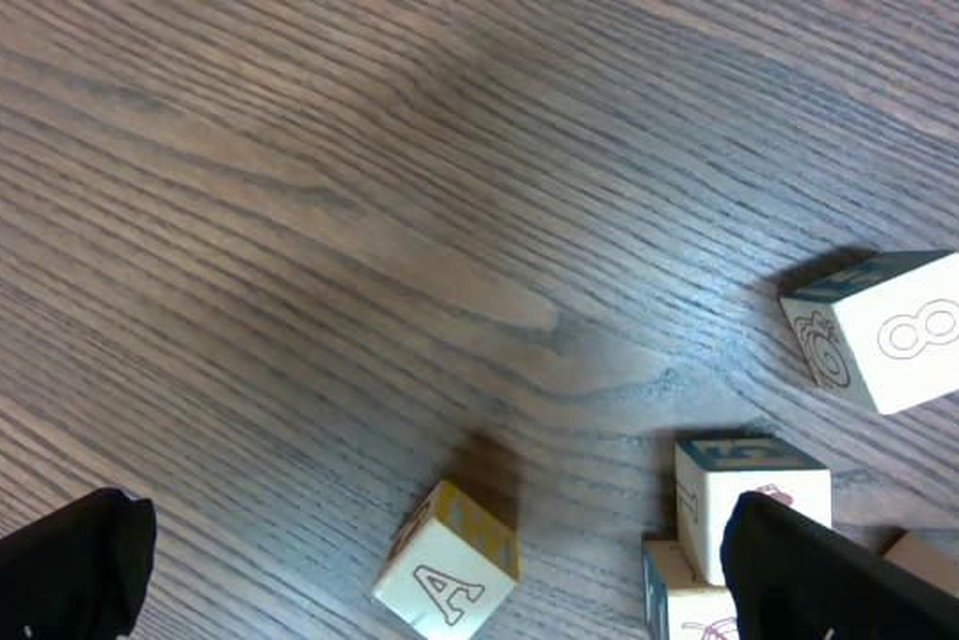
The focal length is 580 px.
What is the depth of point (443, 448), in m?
0.188
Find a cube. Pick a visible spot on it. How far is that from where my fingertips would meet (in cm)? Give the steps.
Where the fingertips would meet: pixel (411, 527), depth ≈ 9.5 cm
Cube: pixel (885, 320), depth ≈ 13.7 cm
Ahead = object depth - fingertip depth = 13.7 - 9.5 = 4.2 cm
Right of the fingertips ≈ 11.3 cm
Down from the fingertips ≈ -3.4 cm
Straight-line distance = sqrt(ahead^2 + right^2 + down^2) = sqrt(4.2^2 + 11.3^2 + (-3.4)^2) = 12.5 cm
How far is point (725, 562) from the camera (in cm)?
9.5
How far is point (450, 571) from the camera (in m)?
0.160
